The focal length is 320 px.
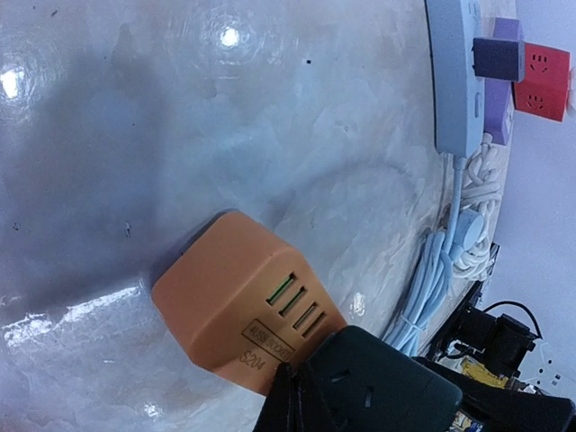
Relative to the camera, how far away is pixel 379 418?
94mm

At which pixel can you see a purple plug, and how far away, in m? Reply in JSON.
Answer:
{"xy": [498, 112], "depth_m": 0.251}

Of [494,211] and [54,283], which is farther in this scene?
[494,211]

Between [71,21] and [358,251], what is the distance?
0.596 ft

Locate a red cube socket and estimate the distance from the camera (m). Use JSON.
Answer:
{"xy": [543, 81], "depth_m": 0.223}

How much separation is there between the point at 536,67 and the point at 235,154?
1.032ft

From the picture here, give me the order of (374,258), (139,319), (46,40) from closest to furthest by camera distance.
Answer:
(46,40) < (139,319) < (374,258)

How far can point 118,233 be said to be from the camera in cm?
9.4

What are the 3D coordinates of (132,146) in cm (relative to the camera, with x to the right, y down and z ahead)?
(-4.8, -2.2, 8.9)

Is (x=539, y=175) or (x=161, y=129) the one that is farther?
(x=539, y=175)

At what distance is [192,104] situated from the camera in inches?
3.85

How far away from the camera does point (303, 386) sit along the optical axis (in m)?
0.077

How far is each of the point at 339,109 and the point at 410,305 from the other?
0.180 m

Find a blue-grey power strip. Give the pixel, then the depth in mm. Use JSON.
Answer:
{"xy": [454, 72], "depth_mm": 176}

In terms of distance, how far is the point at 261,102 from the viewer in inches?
4.51

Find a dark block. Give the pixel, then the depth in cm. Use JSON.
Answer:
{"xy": [387, 387], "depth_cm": 10.0}

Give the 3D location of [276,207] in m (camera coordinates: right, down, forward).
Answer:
(-0.005, -0.004, 0.136)

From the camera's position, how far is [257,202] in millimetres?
129

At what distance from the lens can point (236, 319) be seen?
90mm

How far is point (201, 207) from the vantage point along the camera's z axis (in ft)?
0.368

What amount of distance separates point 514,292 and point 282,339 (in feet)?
2.382
